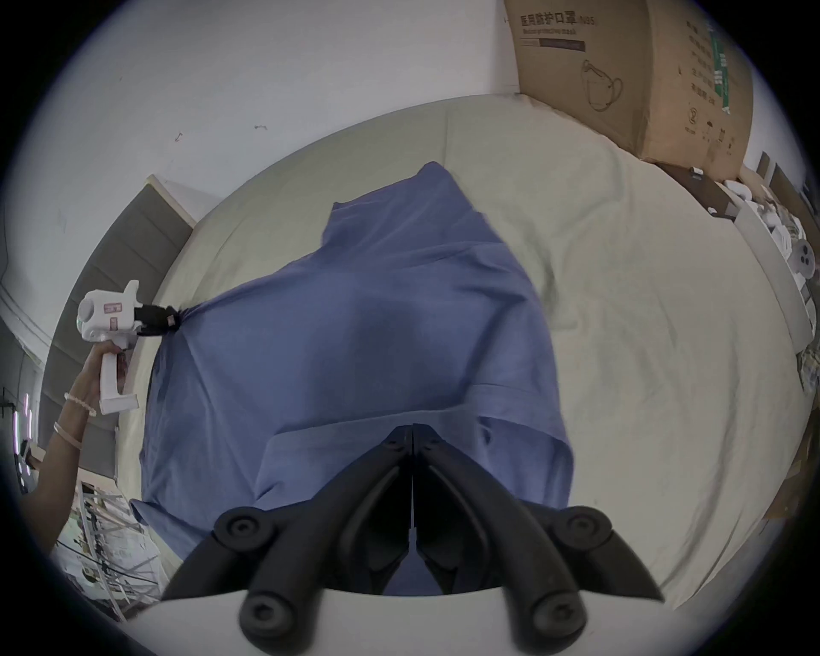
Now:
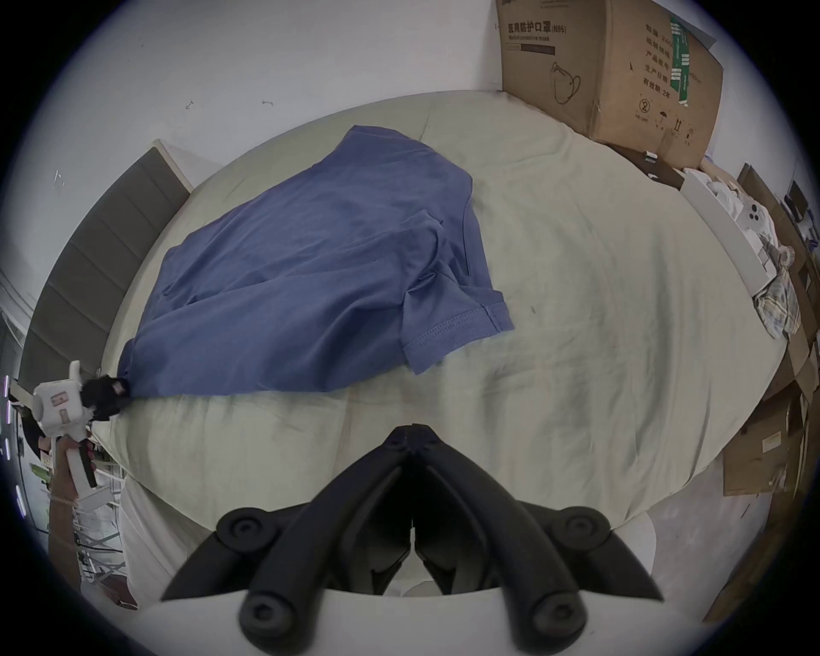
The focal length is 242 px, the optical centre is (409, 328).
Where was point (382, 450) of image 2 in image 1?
on the gripper
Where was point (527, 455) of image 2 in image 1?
out of view
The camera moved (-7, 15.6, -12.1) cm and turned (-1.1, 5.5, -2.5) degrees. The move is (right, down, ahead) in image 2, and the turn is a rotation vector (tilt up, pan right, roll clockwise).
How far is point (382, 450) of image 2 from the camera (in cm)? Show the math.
Same point in image 1: it moves with the camera, so can't triangulate
Depth by eye ≈ 8.5 cm
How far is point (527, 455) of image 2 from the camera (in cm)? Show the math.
Same point in image 1: out of view, so can't triangulate
Depth by eye ≈ 13.4 cm
